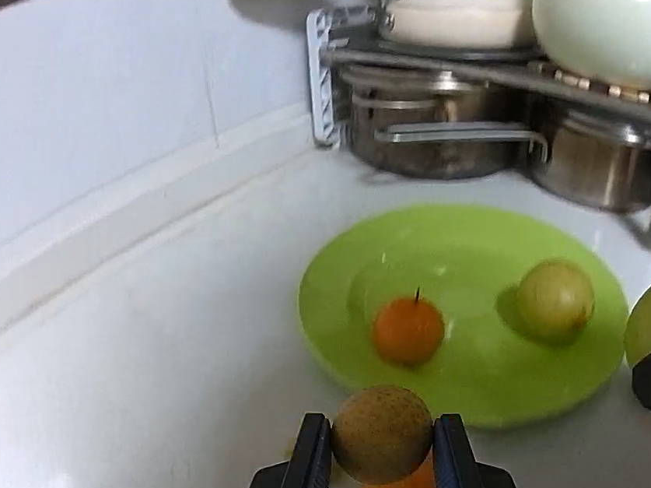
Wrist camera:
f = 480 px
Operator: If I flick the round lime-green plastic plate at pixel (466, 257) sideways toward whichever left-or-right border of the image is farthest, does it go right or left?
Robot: Left.
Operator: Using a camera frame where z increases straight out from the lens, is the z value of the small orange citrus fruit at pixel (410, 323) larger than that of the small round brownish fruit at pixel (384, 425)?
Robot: Yes.
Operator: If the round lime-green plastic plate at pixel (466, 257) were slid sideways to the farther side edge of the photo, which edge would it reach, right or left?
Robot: Left.
